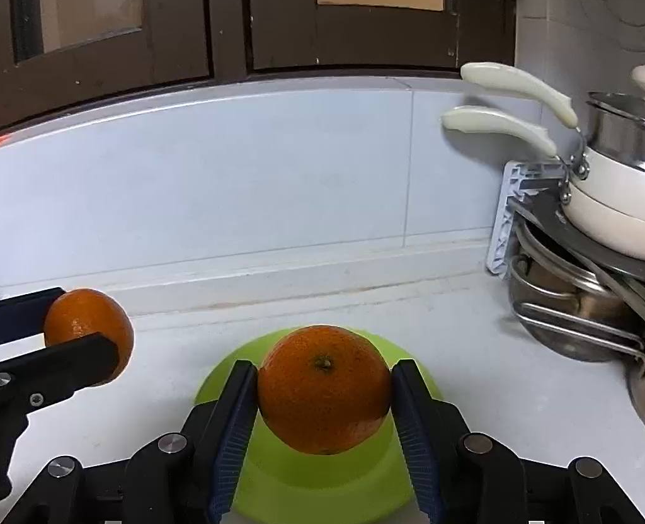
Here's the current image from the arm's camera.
Guess how far point (446, 352) is from the lens.
A) 395 millimetres B) 209 millimetres C) 744 millimetres
A
Relative to the camera, is point (351, 382) farther off than point (332, 191)?
A) Yes B) No
B
Let me check the distance from point (359, 154) to point (332, 191).
A) 104 millimetres B) 26 millimetres C) 52 millimetres
C
Please tell me the depth of point (236, 269) as seen from the camera.
A) 459 millimetres B) 891 millimetres C) 237 millimetres D) 122 millimetres
A
Estimate how far from the lens point (208, 242) is.
A) 252 millimetres B) 1331 millimetres C) 765 millimetres D) 439 millimetres
D
What distance separates point (94, 20) from the camera?
A) 343 millimetres B) 637 millimetres C) 184 millimetres
A
Depth to point (359, 154), please.
A) 121 millimetres B) 225 millimetres C) 416 millimetres D) 66 millimetres
C
